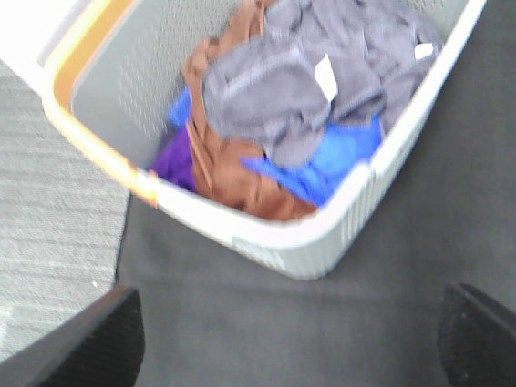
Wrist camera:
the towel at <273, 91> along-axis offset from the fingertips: 309 mm
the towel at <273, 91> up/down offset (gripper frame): 19 mm up
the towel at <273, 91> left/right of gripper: left
